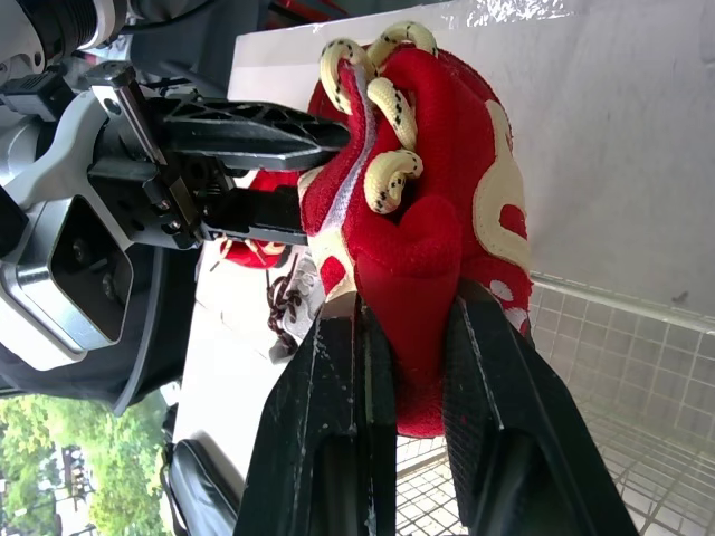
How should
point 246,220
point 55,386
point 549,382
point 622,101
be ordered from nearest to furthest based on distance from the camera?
point 549,382, point 246,220, point 622,101, point 55,386

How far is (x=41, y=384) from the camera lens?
766mm

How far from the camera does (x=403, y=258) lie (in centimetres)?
7.4

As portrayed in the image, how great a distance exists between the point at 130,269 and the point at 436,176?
0.407ft

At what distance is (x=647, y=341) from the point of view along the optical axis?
0.811 feet

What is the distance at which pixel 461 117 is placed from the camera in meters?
0.102

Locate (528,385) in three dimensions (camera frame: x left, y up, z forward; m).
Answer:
(-0.024, -0.017, 0.063)

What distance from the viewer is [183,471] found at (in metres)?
0.598

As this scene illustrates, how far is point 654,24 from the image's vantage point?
0.255m

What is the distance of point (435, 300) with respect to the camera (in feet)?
0.247

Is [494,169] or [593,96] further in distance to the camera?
[593,96]

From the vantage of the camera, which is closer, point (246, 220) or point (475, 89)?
point (475, 89)

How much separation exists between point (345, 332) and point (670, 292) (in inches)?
9.52

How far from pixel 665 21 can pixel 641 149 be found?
2.84 inches

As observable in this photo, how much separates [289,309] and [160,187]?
277 mm

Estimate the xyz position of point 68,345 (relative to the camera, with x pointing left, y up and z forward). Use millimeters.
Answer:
(94, -26, 137)

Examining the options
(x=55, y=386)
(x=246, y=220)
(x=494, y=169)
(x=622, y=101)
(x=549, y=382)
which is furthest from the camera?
(x=55, y=386)

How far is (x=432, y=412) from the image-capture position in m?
0.083

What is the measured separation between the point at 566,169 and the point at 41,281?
285 millimetres

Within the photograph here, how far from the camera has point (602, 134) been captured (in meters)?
0.272

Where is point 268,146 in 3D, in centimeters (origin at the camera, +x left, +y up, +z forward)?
(3.0, 3.6, 13.6)

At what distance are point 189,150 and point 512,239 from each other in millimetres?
108
